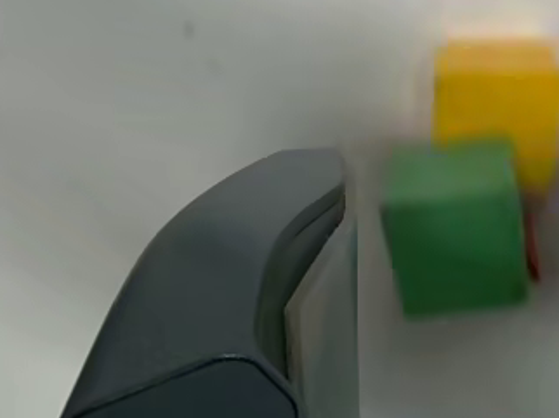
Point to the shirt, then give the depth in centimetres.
I can't see the shirt here.
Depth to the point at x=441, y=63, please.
roughly 23.4 cm
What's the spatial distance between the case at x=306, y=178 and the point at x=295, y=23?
I can't tell, because I don't see any case.
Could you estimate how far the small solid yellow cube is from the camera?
roughly 22.7 cm
